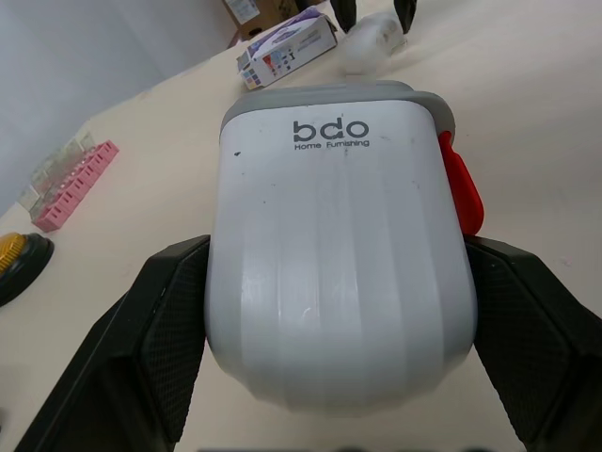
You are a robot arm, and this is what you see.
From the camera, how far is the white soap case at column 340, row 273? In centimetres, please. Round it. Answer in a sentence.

The distance from the camera to the white soap case at column 340, row 273 comes out to 7 cm.

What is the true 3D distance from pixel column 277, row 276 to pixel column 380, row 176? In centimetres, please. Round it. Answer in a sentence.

The Euclidean distance from pixel column 277, row 276 to pixel column 380, row 176 measures 3 cm.

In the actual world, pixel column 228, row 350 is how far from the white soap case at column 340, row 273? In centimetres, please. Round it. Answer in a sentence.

The white soap case at column 340, row 273 lies at a distance from pixel column 228, row 350 of about 3 cm.

